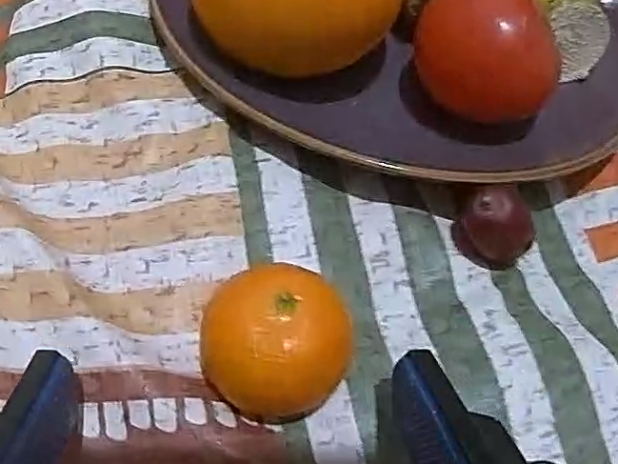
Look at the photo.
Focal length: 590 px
Q: Viewed from the camera, which direction does the small mandarin at <275, 341> move if it trades places with the tomato at <488, 50>: right or left?
A: right
Q: Which way would a fan aimed from the tomato at <488, 50> at the small mandarin at <275, 341> push the air, right or left as seen by the camera?
A: left
Q: If a level laser beam moves upward across the image from its bottom, which of the tomato at <488, 50> or the small mandarin at <275, 341> does it cross first?
A: the small mandarin
